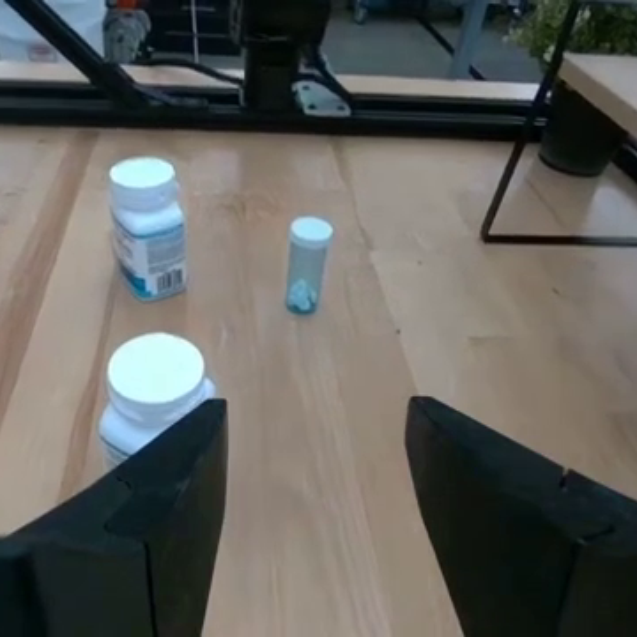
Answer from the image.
how far sideways is the table bottles @ (156, 384) from the tool tip
Use centimetres. -> left by 5.3 cm
Tell me whether the jaws would still fall short of the table bottles @ (156, 384) once pushed 5 cm along their axis. -> yes
